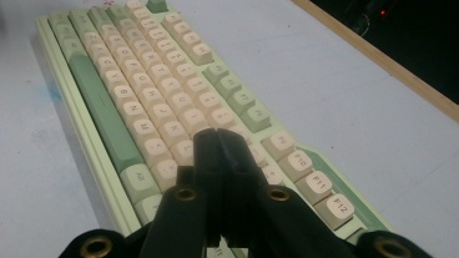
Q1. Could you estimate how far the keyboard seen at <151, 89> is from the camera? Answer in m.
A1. The depth is 0.213 meters.

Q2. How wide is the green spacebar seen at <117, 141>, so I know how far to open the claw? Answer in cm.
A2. Around 1.7 centimeters across.

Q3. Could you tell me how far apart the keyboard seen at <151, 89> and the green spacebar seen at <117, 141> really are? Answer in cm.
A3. About 5.6 centimeters.

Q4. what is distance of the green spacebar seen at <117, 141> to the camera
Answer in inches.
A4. About 7.1 inches from the camera.

